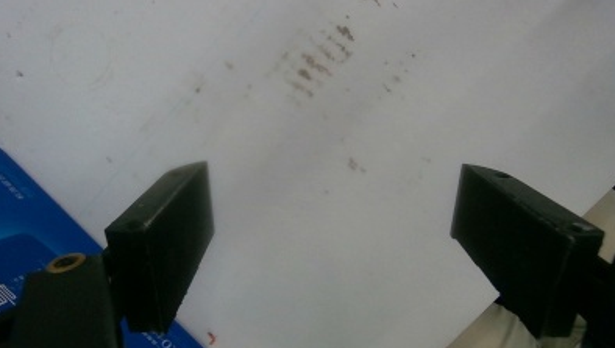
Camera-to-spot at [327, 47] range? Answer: Roughly 10.4 inches.
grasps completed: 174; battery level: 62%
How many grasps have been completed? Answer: 174 grasps have been completed.
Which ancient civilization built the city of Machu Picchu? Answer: Machu Picchu was built by the Inca civilization.
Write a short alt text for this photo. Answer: Two black gripper fingers above a white surface with brown marks, with a blue printed item at the left edge.
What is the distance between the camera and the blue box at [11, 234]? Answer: Roughly 8.6 inches.
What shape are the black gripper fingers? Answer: Blocky and roughly rectangular
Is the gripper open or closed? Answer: The gripper is open, with a wide gap between its fingers.
